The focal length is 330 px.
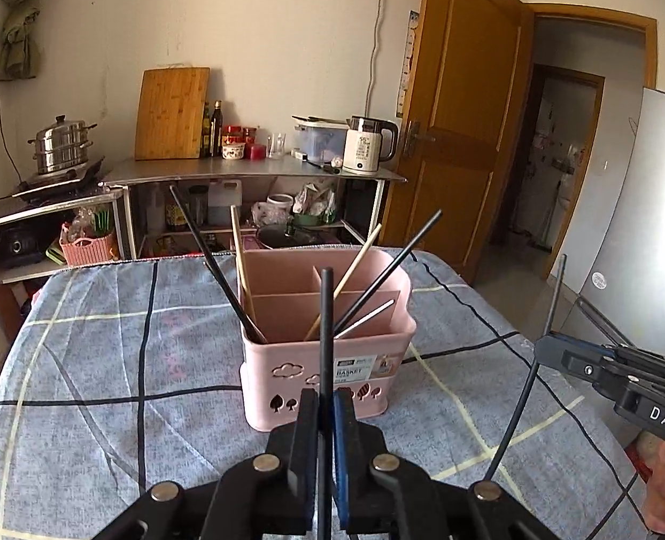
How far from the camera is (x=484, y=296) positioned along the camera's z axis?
211.8 cm

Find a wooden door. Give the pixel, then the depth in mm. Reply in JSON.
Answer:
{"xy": [462, 133], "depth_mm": 1483}

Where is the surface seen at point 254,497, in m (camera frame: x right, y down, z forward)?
(-0.018, 0.052, 0.061)

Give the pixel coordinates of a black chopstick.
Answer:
[325,320]

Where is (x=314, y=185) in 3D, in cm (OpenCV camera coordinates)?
(-8.1, -39.4, 149.6)

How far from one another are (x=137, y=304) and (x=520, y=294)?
8.413 feet

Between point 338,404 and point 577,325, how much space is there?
44.68 inches

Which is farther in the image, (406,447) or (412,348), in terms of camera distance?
(412,348)

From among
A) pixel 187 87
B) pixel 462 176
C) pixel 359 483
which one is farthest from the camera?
pixel 462 176

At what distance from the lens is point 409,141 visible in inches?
55.60

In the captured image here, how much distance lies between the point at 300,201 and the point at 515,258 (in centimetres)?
246.0

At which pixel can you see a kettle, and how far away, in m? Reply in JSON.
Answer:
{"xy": [368, 146], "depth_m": 1.250}

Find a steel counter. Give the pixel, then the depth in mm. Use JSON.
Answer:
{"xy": [248, 173], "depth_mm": 1137}

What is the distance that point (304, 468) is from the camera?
0.072 metres

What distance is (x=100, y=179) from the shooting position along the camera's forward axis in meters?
1.051

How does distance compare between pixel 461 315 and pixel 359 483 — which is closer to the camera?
pixel 359 483

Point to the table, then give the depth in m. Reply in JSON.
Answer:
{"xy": [87, 373], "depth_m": 0.285}

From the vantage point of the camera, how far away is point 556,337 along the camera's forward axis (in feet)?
0.524

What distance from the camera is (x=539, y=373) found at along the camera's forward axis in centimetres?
39.4

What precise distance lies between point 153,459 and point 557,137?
4.283 meters

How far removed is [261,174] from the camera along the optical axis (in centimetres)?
115.0

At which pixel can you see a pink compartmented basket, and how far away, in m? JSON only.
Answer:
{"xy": [275, 373], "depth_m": 0.251}

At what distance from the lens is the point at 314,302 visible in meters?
0.283
